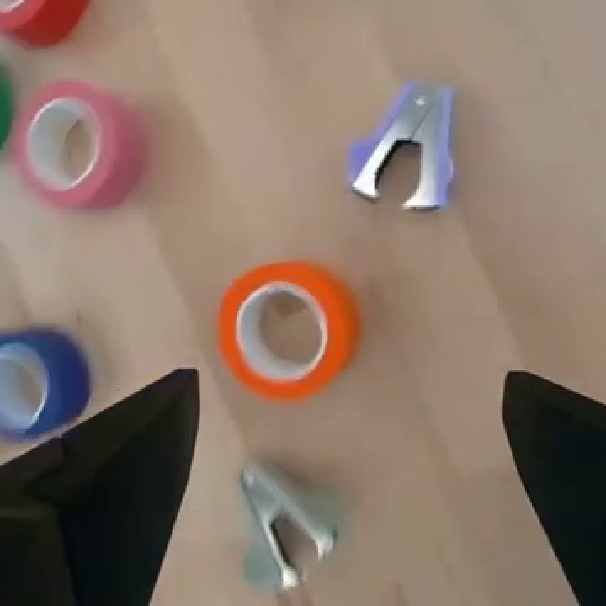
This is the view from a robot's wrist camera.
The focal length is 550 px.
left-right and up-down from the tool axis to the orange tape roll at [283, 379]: left 2 centimetres, down 6 centimetres
